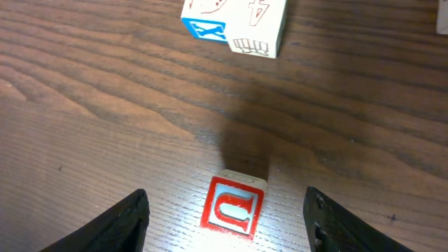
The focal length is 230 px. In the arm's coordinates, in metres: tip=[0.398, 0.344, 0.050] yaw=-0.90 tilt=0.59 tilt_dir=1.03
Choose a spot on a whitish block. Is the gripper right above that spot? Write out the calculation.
Whitish block: pixel (203, 16)
Where the gripper would land: (232, 197)
Error right in the image: about -0.017 m
Error up in the image: about 0.101 m
Image right, in the arm's axes = (cos(yaw), sin(yaw)) = (cos(-0.90), sin(-0.90)) = (0.622, -0.783)
Image up, in the arm's axes = (-sin(yaw), cos(yaw)) = (0.783, 0.622)
Move = error right * image right + error up * image up = -0.017 * (0.622, -0.783) + 0.101 * (0.783, 0.622) = (0.069, 0.076) m
New position = tip + move = (0.398, 0.344) + (0.069, 0.076) = (0.467, 0.420) m
Length of the move = sqrt(0.069^2 + 0.076^2) = 0.103 m
Lined up (within 0.02 m)? 0.103 >= 0.02, so no
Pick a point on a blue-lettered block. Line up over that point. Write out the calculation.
Blue-lettered block: pixel (206, 30)
Where the gripper would land: (232, 197)
Error right in the image: about -0.019 m
Error up in the image: about 0.101 m
Image right, in the arm's axes = (cos(yaw), sin(yaw)) = (cos(-0.90), sin(-0.90)) = (0.622, -0.783)
Image up, in the arm's axes = (-sin(yaw), cos(yaw)) = (0.783, 0.622)
Move = error right * image right + error up * image up = -0.019 * (0.622, -0.783) + 0.101 * (0.783, 0.622) = (0.067, 0.078) m
New position = tip + move = (0.398, 0.344) + (0.067, 0.078) = (0.465, 0.422) m
Length of the move = sqrt(0.067^2 + 0.078^2) = 0.103 m
Lined up already (within 0.02 m)? 0.103 >= 0.02, so no
